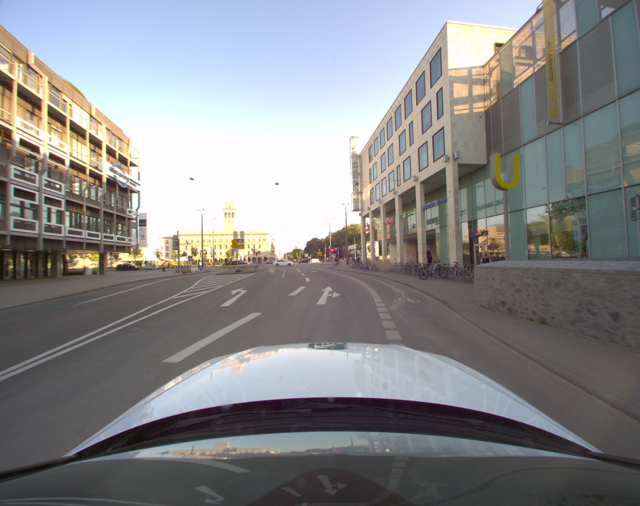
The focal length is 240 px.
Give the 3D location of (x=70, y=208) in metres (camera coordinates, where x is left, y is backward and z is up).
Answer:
(26.98, -25.39, 4.52)

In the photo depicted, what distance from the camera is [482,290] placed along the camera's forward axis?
6.33m

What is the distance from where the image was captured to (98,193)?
100 feet

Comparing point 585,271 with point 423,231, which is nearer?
point 585,271

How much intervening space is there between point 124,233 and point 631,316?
4658 centimetres

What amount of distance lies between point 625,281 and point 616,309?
1.49 ft

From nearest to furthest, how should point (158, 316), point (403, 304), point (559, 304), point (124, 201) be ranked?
point (559, 304) < point (158, 316) < point (403, 304) < point (124, 201)

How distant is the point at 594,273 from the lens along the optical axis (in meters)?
3.98

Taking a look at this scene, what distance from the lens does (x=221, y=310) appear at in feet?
21.5

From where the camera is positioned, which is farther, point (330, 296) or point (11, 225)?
point (11, 225)

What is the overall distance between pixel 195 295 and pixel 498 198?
22473 mm

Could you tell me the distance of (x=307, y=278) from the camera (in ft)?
56.5

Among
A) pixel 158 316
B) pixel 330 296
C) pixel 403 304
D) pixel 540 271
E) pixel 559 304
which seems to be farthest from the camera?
pixel 330 296

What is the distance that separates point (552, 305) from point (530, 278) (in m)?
0.62

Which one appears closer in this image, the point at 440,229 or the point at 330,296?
the point at 330,296

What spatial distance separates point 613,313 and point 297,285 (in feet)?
34.7

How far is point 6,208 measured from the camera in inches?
808

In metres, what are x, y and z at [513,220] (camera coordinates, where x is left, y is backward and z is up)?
(-14.34, -18.13, 2.31)

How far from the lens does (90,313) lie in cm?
659

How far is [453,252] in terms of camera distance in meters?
20.0

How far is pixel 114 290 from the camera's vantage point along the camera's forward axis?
13.3 metres

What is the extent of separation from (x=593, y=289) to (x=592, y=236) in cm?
1420

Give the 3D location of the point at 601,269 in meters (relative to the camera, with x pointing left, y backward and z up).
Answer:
(-4.50, -3.89, -0.29)
